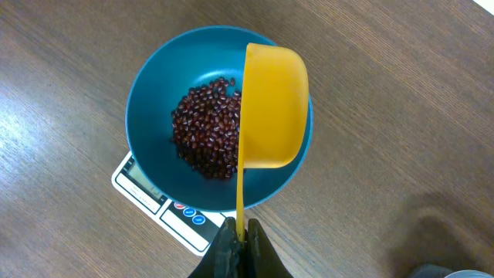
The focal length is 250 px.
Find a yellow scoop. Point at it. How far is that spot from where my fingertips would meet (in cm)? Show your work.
Where the fingertips would meet: at (244, 230), depth ≈ 9.5 cm
Yellow scoop: at (275, 87), depth ≈ 11.1 cm
Forward = object depth − fingertip depth = 11.1 − 9.5 = 1.6 cm
Right of the fingertips ≈ 1.4 cm
Down from the fingertips ≈ -5.7 cm
Total distance = √(forward² + right² + down²) = √(1.6² + 1.4² + (-5.7)²) = 6.1 cm
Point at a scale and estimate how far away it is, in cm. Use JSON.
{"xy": [193, 225], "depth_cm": 30.4}
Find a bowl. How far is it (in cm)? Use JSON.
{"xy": [201, 56], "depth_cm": 26.4}
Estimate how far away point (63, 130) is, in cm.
33.1
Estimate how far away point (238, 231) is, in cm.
8.2
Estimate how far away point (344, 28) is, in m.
0.334
